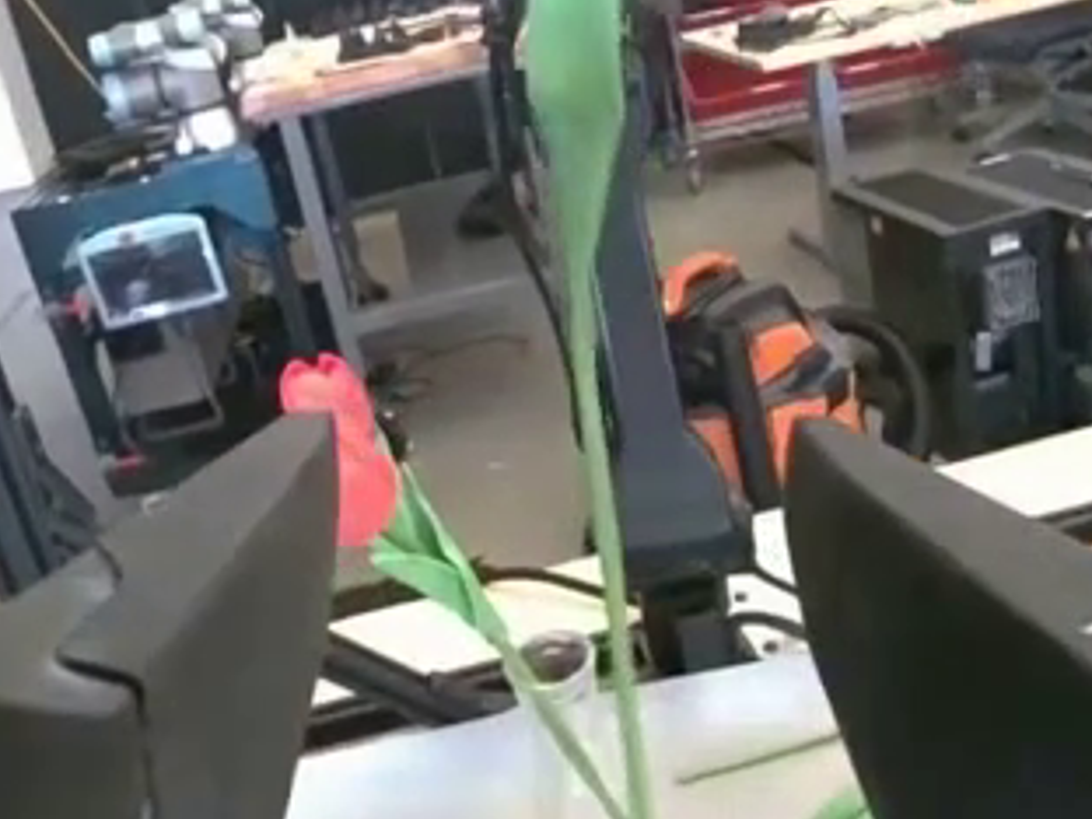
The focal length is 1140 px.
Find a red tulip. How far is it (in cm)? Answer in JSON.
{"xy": [369, 484], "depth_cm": 44.5}
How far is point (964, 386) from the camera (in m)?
2.22
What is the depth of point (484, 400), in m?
2.99
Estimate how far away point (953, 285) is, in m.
2.16
